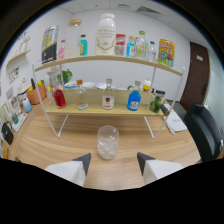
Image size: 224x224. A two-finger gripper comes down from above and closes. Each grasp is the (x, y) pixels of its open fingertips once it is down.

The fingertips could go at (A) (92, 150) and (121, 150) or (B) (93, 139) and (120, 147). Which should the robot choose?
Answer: B

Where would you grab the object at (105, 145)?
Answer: [[94, 137], [121, 139]]

